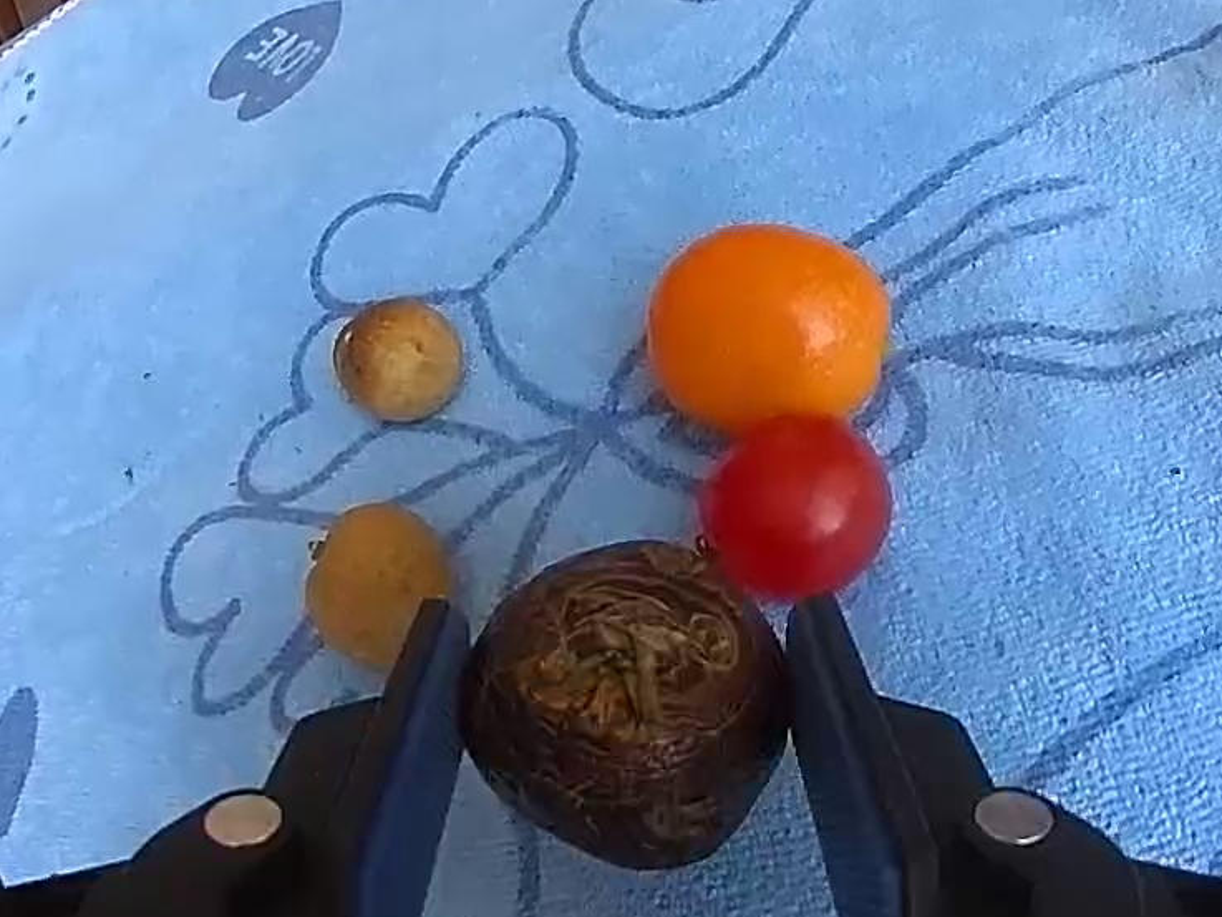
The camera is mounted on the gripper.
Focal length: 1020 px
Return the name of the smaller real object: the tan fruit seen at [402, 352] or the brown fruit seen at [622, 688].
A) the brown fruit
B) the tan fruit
B)
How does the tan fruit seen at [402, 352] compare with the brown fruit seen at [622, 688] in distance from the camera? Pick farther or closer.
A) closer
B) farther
B)
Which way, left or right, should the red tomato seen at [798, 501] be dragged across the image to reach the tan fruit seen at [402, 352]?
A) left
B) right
A)
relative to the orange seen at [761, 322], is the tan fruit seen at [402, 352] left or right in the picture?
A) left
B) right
A)
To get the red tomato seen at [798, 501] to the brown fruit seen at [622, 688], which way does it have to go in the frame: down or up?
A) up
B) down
B)
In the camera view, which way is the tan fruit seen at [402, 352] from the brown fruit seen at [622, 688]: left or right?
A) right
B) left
B)
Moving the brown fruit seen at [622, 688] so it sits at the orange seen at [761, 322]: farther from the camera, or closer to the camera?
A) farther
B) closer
A)
